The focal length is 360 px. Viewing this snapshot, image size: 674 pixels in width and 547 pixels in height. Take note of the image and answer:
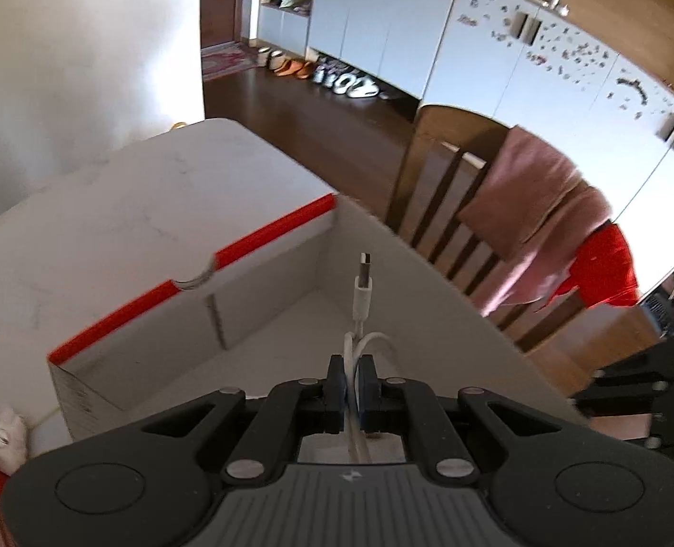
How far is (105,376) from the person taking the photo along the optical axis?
0.178 m

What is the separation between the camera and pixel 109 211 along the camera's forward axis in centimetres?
33.5

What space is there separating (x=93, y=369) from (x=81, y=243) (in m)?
0.210

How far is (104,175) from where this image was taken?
36.5 cm

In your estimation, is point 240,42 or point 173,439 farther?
point 240,42

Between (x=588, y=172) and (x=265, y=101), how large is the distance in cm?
181.3

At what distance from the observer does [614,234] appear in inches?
16.33

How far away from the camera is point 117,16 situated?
672 mm

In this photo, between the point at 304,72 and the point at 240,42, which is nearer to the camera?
the point at 304,72

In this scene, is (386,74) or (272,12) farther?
(272,12)

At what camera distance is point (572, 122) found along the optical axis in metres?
1.259

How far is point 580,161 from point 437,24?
0.992 meters

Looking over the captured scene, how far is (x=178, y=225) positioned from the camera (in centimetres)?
33.6

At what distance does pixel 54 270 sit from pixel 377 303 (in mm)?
322

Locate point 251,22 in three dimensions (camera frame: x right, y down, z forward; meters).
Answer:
(-0.709, -2.036, 2.308)

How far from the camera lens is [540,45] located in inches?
45.61

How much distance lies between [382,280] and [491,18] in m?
1.716

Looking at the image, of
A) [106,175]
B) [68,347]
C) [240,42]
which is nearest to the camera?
[68,347]

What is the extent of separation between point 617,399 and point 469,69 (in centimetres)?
181.5

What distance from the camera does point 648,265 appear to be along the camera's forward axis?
1261mm

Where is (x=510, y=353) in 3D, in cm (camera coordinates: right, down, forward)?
(9.8, 4.6, 18.2)

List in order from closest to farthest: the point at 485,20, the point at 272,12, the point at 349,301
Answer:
1. the point at 349,301
2. the point at 485,20
3. the point at 272,12

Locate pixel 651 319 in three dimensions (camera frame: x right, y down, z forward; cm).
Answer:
(179.2, 25.6, 143.0)
